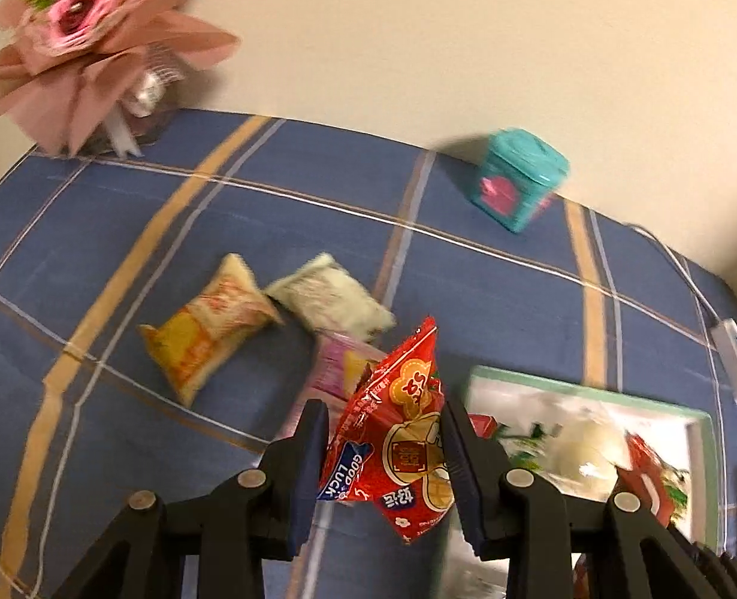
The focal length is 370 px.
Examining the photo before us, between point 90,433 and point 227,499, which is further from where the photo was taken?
point 90,433

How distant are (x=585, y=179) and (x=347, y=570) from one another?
1.648ft

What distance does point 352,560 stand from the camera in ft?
0.621

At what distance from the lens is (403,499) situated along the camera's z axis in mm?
121

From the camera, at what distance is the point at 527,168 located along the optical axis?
0.315m

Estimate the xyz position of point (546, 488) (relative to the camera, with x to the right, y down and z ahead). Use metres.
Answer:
(0.039, 0.041, 0.066)

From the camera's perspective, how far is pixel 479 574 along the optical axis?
0.184m

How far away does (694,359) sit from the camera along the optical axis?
0.316 metres

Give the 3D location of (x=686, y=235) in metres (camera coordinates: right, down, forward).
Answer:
(0.492, -0.108, 0.406)

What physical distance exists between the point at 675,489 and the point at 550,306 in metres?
0.213

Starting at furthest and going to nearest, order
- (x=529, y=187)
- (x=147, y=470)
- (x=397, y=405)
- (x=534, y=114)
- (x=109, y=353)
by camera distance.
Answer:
(x=534, y=114), (x=529, y=187), (x=109, y=353), (x=147, y=470), (x=397, y=405)

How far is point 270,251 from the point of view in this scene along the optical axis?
12.32 inches

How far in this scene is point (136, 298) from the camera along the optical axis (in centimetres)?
27.1

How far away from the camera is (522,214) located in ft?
1.162

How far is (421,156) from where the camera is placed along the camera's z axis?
0.431 metres

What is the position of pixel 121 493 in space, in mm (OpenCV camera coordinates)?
(-172, 130, 184)

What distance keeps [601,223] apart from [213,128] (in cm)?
53.6

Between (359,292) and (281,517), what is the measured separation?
0.732 feet

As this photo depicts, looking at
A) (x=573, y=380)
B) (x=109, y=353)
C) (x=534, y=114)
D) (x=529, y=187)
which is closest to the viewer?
(x=109, y=353)

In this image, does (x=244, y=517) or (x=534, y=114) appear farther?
(x=534, y=114)

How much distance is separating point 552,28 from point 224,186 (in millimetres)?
398

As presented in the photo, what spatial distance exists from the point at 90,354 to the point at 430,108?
441 mm

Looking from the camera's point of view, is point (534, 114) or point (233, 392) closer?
point (233, 392)
